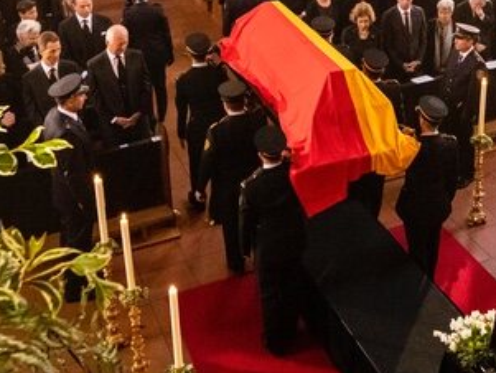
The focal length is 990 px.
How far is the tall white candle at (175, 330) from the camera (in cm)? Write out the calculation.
Endpoints: (173, 284), (179, 366)
True span ~ 38.3 cm
Span in the image = sqrt((179 - 173)**2 + (366 - 284)**2) = 82 px
Depth = focal length * true span / span in the image = 990 * 38.3 / 82 = 462.4 cm
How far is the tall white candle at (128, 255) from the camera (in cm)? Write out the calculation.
Endpoints: (122, 213), (132, 289)
True span ~ 39.4 cm
Span in the image = sqrt((132 - 122)**2 + (289 - 213)**2) = 77 px
Depth = focal length * true span / span in the image = 990 * 39.4 / 77 = 506.6 cm
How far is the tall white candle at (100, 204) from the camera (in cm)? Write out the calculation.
Endpoints: (97, 173), (104, 244)
True span ~ 39.1 cm
Span in the image = sqrt((104 - 97)**2 + (244 - 173)**2) = 71 px
Depth = focal length * true span / span in the image = 990 * 39.1 / 71 = 545.2 cm
